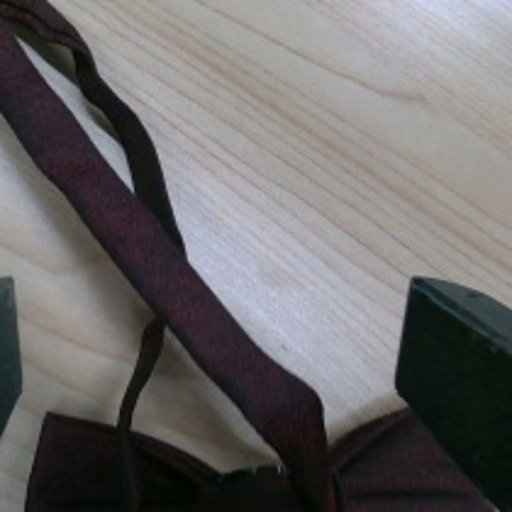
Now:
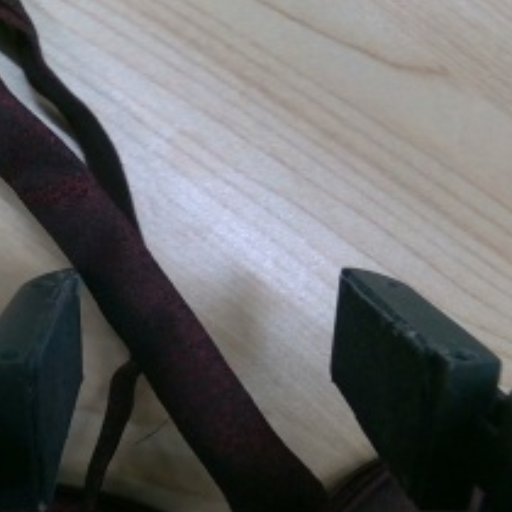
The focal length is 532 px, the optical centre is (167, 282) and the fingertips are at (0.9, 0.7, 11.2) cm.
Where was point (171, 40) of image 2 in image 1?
[200, 66]
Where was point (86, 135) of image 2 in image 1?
[126, 133]
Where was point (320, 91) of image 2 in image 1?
[319, 109]
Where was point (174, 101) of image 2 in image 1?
[200, 111]
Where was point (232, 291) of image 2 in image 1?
[247, 267]
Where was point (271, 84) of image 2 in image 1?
[280, 102]
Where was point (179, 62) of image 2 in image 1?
[205, 82]
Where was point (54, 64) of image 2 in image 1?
[107, 79]
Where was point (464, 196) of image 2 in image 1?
[443, 198]
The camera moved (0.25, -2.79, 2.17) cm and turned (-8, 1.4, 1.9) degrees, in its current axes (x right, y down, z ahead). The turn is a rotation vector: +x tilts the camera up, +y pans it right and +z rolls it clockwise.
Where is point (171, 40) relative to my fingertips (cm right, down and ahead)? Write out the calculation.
Same point in image 1: (200, 66)
Lens distortion: small
Corrected for the turn = (200, 66) rotated by (8, -1.4, -1.9) degrees = (180, -27)
Parallax in y = -27 - 40 = -67 px
Pixels from centre = -27 - 282 = -309 px
Depth = (focal length * move down - pixels from centre * move ahead) / parallax = (532 * (-2.79) - (-309) * 2.17) / (-67) = (-1484.28 - (-670.53)) / (-67) = -813.75 / (-67) = 12.1 cm
Right of the camera = (x - centre x) * depth / focal length = (171 - 167) * 12.1 / 532 = 0.1 cm
Down from the camera = (y - centre y) * depth / focal length = (40 - 282) * 12.1 / 532 = -5.5 cm
From the fingertips = (right, down, depth) - fingertips = (0.1, -5.5, 12.1) - (0.9, 0.7, 11.2) = (-0.8, -6.2, 0.9) cm
Between the fingers? no
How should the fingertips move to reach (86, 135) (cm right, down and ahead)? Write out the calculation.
Same point in image 1: (126, 133)
Lens distortion: small
Corrected for the turn = (126, 133) rotated by (8, -1.4, -1.9) degrees = (104, 50)
Parallax in y = 50 - 135 = -85 px
Pixels from centre = 50 - 282 = -232 px
Depth = (focal length * move down - pixels from centre * move ahead) / parallax = (532 * (-2.79) - (-232) * 2.17) / (-85) = (-1484.28 - (-503.44)) / (-85) = -980.84 / (-85) = 11.5 cm
Right of the camera = (x - centre x) * depth / focal length = (86 - 167) * 11.5 / 532 = -1.8 cm
Down from the camera = (y - centre y) * depth / focal length = (135 - 282) * 11.5 / 532 = -3.2 cm
From the fingertips = (right, down, depth) - fingertips = (-1.8, -3.2, 11.5) - (0.9, 0.7, 11.2) = (-2.7, -3.9, 0.3) cm
Between the fingers? no
